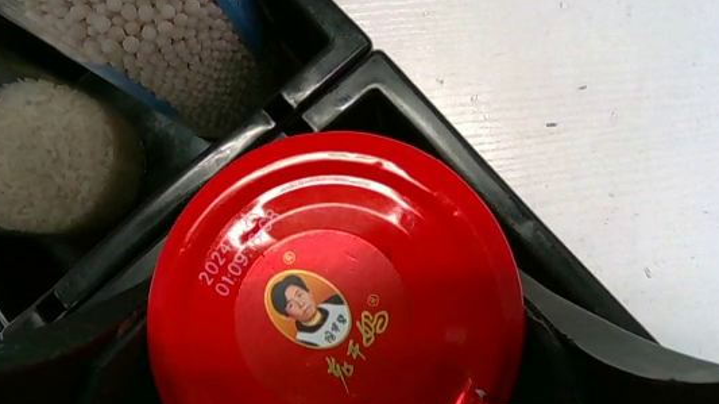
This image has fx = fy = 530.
Input: Report fingertip-to-red lid range. Round it.
Output: approximately 0.06 m
